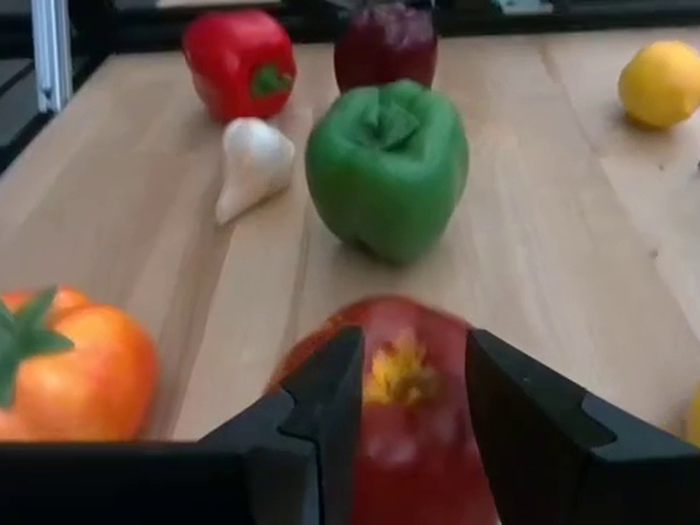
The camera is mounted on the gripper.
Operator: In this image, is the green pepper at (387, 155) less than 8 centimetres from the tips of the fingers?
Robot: no
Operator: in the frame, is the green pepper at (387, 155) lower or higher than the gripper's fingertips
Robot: higher
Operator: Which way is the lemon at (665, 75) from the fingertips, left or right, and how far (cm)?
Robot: right 18.2 centimetres
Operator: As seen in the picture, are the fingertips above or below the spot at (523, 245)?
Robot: below
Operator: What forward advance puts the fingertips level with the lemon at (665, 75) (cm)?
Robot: around 24.0 centimetres
